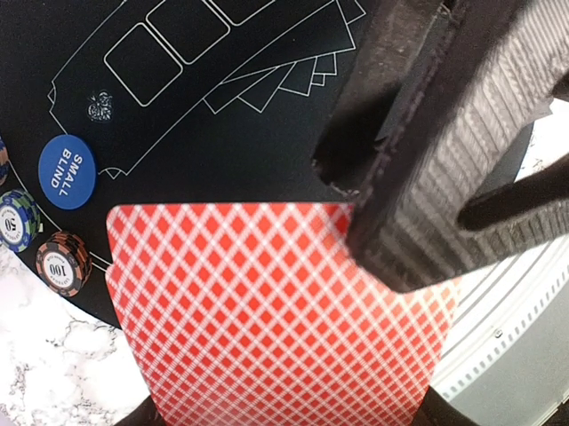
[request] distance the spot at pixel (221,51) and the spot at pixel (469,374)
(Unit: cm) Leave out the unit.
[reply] 37.1
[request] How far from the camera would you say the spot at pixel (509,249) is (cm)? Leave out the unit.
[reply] 3.9
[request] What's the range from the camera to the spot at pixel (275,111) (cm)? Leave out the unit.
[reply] 16.3
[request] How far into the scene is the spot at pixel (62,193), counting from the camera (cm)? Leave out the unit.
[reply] 15.6
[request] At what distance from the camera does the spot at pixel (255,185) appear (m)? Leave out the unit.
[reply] 0.174
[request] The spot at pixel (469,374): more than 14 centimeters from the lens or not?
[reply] Yes.
